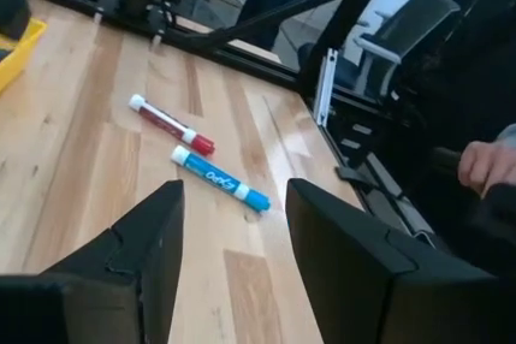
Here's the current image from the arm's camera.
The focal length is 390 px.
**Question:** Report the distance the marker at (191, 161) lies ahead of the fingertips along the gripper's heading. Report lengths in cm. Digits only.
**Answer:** 30.0

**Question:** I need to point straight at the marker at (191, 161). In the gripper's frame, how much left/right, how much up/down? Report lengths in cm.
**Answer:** left: 2.4 / down: 12.5

